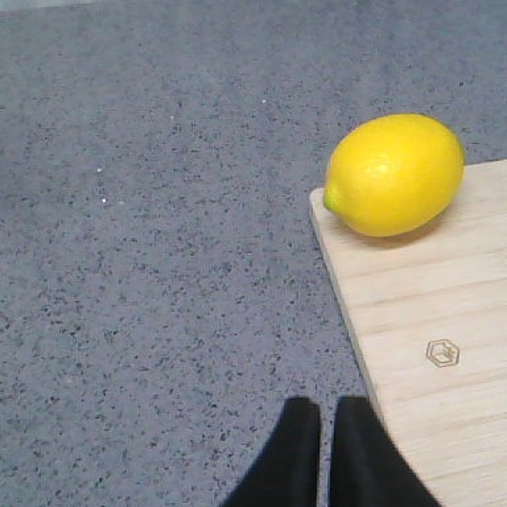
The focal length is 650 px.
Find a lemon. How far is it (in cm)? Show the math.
Position in the image: (394, 176)
Endpoints: (326, 174), (461, 174)
Size in pixels = 461 - 326 = 135 px
Actual size: about 7.6 cm
Distance from the camera = focal length * actual size / size in pixels = 650 * 7.6 / 135 = 36.6 cm
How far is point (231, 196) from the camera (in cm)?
43.9
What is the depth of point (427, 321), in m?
0.35
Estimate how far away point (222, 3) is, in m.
0.62
